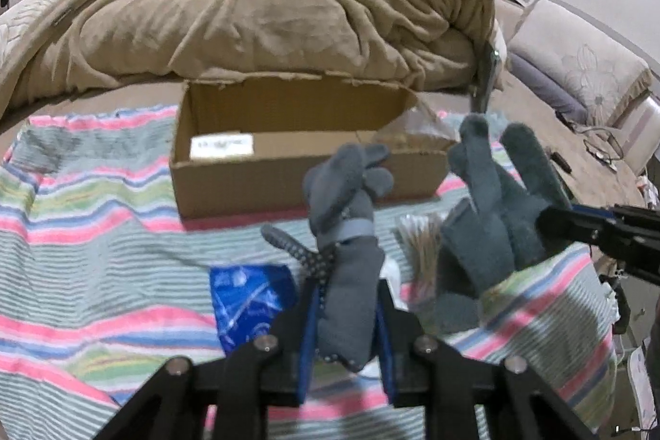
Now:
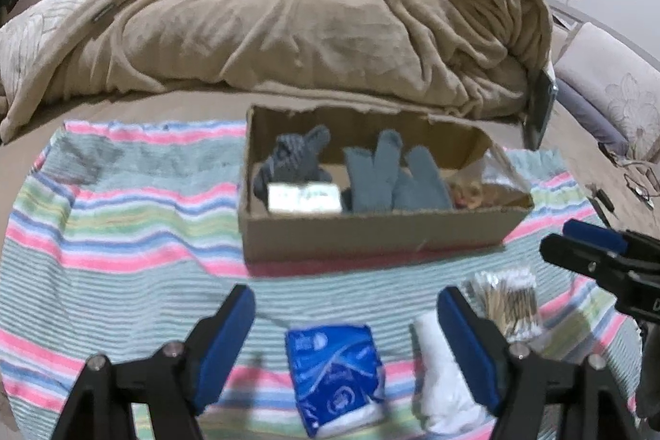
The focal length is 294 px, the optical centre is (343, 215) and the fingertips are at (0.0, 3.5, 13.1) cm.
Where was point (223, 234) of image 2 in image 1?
[162, 197]
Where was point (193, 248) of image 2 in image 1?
[136, 212]
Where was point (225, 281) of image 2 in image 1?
[161, 236]
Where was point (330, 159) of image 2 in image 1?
[261, 126]
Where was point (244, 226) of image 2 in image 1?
[172, 178]
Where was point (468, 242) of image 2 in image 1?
[396, 191]
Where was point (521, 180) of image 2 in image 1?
[446, 129]
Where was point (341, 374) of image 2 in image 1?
[260, 311]
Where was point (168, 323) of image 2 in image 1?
[112, 276]
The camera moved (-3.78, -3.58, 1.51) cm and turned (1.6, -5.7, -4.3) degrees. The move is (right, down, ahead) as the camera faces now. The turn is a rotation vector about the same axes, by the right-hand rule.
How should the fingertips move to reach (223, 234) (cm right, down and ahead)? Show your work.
Same point in image 1: (162, 197)
Lens distortion: too large to triangulate
Estimated depth ≈ 22.6 cm
Right of the camera ≈ -9.8 cm
Down from the camera ≈ 1.6 cm
Offset = (right, down, depth) - fingertips = (-9.8, 1.6, 22.6) - (0.0, 3.5, 13.1) = (-9.8, -1.9, 9.5) cm
Between the fingers? no
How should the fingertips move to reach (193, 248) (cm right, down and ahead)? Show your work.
Same point in image 1: (136, 212)
Lens distortion: too large to triangulate
Estimated depth ≈ 21.4 cm
Right of the camera ≈ -12.1 cm
Down from the camera ≈ 2.6 cm
Offset = (right, down, depth) - fingertips = (-12.1, 2.6, 21.4) - (0.0, 3.5, 13.1) = (-12.1, -0.9, 8.3) cm
Between the fingers? no
